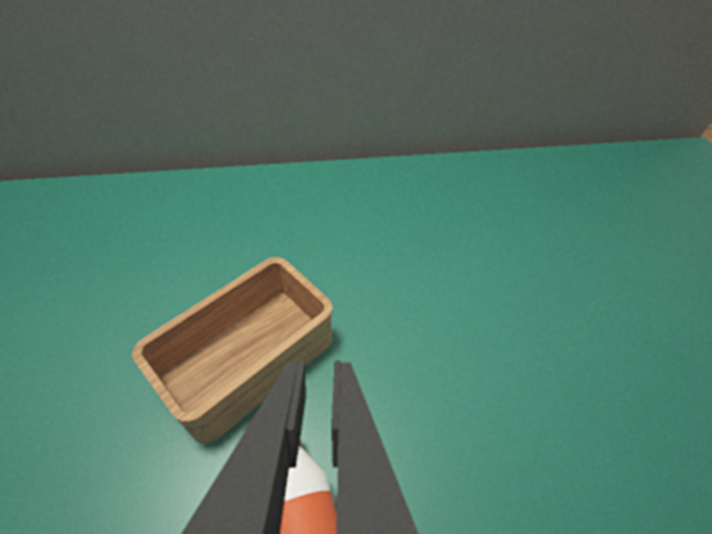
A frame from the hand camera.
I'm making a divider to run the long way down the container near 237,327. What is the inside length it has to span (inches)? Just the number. 5.5
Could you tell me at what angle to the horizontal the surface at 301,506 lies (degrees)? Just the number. 9
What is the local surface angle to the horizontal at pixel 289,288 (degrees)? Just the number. 89
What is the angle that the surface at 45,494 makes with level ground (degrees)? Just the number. 0
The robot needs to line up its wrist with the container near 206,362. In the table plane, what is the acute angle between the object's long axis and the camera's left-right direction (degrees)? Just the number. 45
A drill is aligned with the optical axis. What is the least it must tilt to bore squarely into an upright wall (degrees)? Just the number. 51
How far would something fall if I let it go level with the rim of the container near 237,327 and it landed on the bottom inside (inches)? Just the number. 2.0
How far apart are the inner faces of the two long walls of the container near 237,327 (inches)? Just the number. 3.0
